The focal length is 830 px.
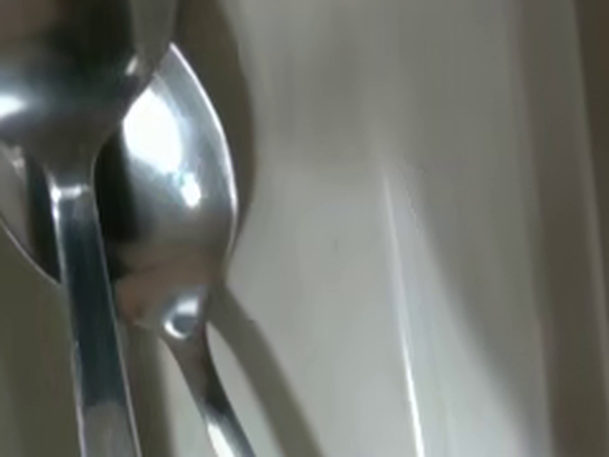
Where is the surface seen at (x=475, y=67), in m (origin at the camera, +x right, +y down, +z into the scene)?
(0.026, -0.026, 0.142)

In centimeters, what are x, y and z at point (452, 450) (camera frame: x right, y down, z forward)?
(2.6, 4.1, 15.5)

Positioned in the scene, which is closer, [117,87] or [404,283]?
[117,87]

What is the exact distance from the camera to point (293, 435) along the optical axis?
0.505 ft

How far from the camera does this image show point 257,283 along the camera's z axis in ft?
0.49

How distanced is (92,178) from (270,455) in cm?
6.3

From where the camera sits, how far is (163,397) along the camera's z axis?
15.0cm

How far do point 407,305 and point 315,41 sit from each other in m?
0.05

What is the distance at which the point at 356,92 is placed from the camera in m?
0.14

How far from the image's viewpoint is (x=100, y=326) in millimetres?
136

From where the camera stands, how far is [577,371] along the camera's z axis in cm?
15.1

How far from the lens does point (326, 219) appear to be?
0.486 feet

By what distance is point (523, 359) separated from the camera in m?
0.15

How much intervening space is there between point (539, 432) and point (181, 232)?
0.07 metres

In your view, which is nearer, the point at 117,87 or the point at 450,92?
the point at 117,87

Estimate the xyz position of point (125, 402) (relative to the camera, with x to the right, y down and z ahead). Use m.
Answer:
(-0.032, 0.031, 0.142)

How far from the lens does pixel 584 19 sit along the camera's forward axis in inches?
5.54

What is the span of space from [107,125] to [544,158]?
0.234 feet

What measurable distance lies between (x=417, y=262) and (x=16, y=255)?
71 millimetres

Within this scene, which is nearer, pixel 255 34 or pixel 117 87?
pixel 117 87
